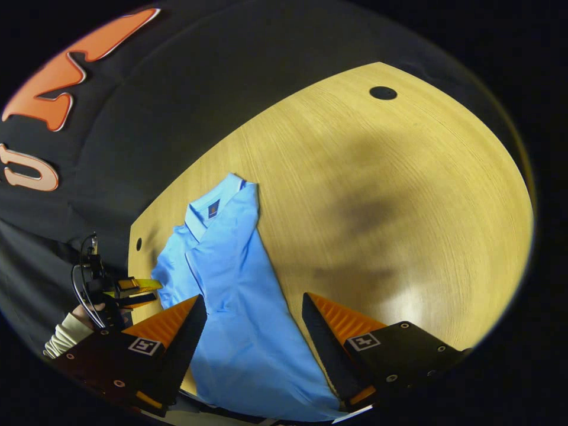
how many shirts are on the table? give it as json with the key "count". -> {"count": 1}
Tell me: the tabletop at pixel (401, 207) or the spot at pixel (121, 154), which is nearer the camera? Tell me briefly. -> The tabletop at pixel (401, 207), by the look of it.
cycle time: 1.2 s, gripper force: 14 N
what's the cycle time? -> 1.2 s
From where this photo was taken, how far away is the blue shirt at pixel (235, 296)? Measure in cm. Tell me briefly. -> It's roughly 25.4 centimetres from the lens.
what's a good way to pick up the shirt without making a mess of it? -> grip it gently by both shoulders and lift slowly so the fabric hangs straight.
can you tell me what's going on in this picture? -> a light blue collared shirt lies on a wood-grain table in front of a gripper with black and orange fingers, with another robotic gripper off to the left and black fabric with orange letters behind.
